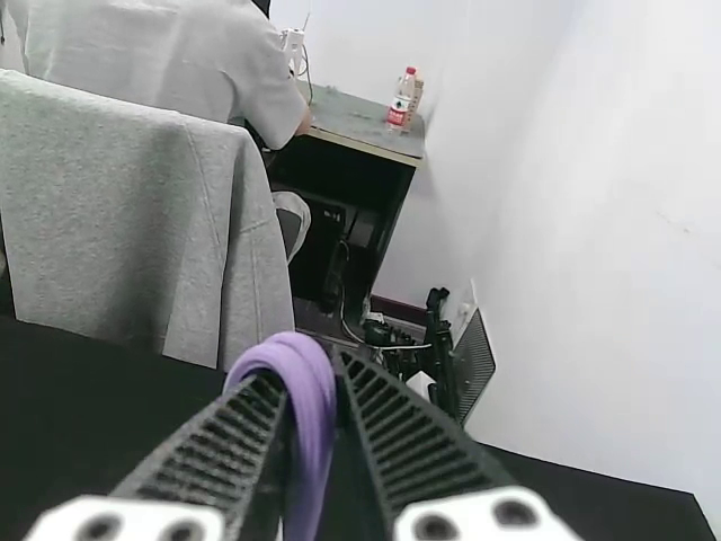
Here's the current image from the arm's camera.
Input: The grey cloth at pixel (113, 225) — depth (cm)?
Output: 61.4
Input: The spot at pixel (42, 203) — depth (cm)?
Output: 58.7
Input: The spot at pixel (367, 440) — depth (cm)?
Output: 9.6
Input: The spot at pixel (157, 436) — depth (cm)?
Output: 48.2
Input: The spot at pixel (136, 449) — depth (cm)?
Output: 46.6
